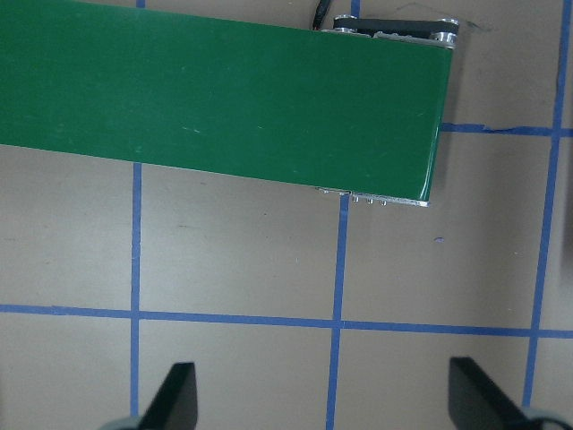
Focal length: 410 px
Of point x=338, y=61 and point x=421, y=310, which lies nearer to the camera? Point x=338, y=61, I think.
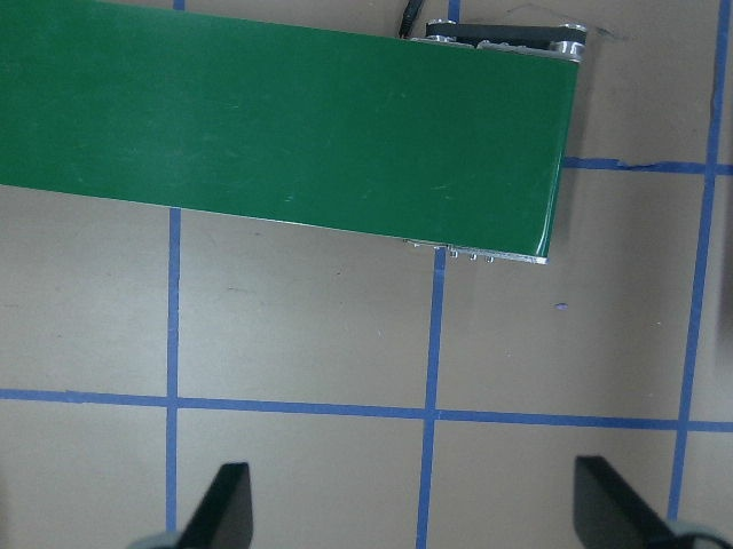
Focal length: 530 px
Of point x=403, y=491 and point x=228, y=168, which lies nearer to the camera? Point x=228, y=168, I think.
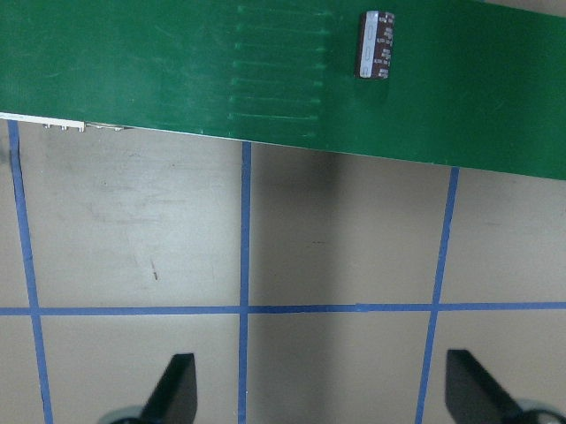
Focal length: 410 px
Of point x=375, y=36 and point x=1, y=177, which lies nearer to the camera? Point x=375, y=36, I think.
